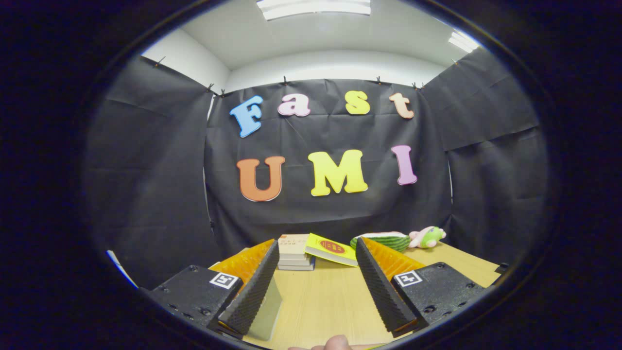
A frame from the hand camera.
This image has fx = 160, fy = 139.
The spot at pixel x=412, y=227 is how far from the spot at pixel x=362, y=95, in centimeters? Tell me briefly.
About 121.8 cm.
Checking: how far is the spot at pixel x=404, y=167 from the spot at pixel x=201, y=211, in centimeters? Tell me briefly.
It comes to 141.2 cm.
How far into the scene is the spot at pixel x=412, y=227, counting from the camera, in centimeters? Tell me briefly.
Maybe 94.3 cm.
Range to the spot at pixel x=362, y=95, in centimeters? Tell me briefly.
106.3 cm from the camera.
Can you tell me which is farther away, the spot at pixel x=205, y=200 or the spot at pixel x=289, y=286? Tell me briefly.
The spot at pixel x=205, y=200 is further away.
